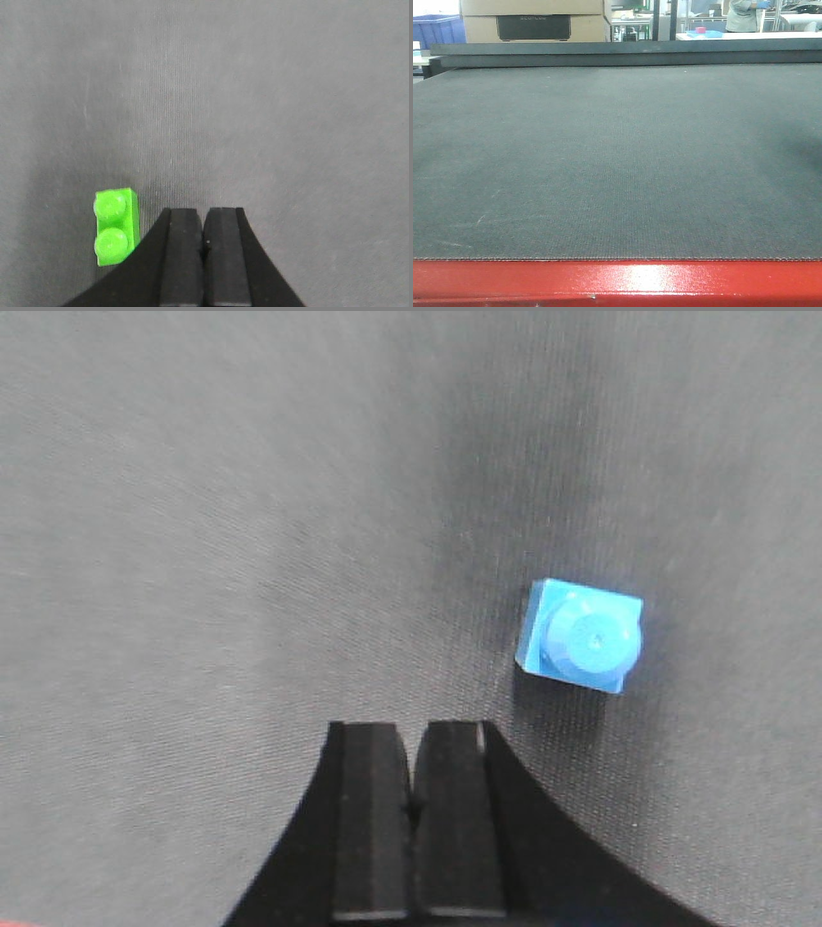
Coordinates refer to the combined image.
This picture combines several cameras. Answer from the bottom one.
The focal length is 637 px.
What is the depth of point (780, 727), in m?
0.228
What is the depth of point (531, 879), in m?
0.072
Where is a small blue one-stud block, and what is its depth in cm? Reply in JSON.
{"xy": [581, 636], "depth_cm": 19.9}
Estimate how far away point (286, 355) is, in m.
0.243
